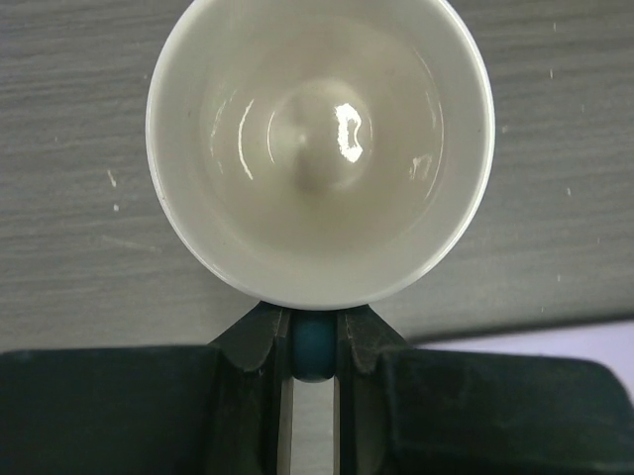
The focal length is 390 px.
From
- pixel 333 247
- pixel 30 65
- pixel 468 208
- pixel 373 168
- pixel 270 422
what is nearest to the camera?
pixel 270 422

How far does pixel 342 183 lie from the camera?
0.147 meters

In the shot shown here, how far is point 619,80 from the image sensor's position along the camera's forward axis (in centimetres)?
22.8

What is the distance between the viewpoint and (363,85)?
0.426ft

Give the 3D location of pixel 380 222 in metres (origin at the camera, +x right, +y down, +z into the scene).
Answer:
(0.019, -0.005, 0.117)

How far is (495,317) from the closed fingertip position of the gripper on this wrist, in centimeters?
14.4

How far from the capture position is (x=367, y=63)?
11.8 centimetres

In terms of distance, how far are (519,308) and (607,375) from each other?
22.6 cm

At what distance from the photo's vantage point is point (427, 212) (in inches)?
4.12

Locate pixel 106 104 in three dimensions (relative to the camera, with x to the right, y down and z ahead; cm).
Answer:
(-12.5, -8.0, 22.8)

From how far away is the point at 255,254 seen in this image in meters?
0.105

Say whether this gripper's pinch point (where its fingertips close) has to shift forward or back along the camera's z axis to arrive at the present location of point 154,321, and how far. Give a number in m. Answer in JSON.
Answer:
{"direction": "forward", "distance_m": 0.085}

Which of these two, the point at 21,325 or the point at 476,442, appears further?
the point at 21,325

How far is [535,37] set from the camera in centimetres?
22.7

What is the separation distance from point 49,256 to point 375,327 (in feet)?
0.738

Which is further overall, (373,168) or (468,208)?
(373,168)

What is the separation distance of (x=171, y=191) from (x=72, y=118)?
0.188 m

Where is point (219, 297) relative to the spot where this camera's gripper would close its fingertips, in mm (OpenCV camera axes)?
(-57, 18, 85)

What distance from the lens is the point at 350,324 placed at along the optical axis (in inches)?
3.73

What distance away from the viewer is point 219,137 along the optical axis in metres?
0.113

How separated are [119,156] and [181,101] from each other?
16.1 centimetres

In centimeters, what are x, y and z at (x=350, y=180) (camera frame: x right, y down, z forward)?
(1.2, -2.2, 14.6)

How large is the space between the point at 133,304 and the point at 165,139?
17.5 centimetres

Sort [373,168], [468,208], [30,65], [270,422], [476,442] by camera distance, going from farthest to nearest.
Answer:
[30,65] > [373,168] > [468,208] > [270,422] > [476,442]

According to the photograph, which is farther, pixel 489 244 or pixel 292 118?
pixel 489 244

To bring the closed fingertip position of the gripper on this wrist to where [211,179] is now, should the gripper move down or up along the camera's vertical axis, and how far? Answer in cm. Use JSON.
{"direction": "up", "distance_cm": 3.3}

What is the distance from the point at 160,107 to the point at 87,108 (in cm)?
18.0
